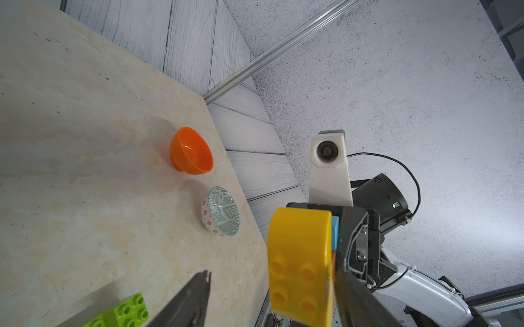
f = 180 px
In the gripper's forward direction, the gap from the tips to the patterned bowl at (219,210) measures 31.9 centimeters.
The lateral move that lines the hand up with the patterned bowl is 12.7 centimeters to the left.
